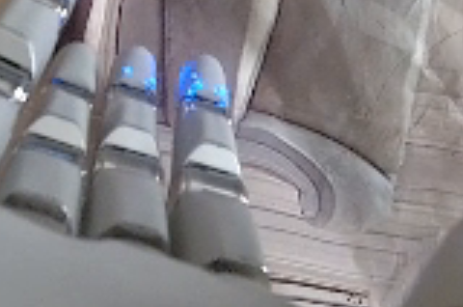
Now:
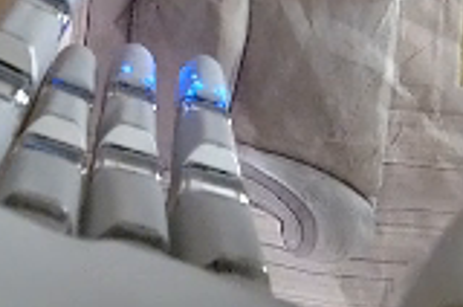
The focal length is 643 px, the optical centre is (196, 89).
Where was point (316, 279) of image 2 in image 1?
[330, 248]
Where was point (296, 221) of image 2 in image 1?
[315, 192]
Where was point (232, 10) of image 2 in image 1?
out of view
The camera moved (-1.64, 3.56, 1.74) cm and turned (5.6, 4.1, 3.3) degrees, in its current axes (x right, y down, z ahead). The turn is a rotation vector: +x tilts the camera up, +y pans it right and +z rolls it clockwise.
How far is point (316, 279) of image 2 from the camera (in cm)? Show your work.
Match in image 1: (330, 248)
Lens distortion: small, but non-square pixels can throw off triangulation
Depth ~ 62.0 cm
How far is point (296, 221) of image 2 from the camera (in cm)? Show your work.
Match in image 1: (315, 192)
Lens distortion: small, but non-square pixels can throw off triangulation
Depth ~ 63.3 cm
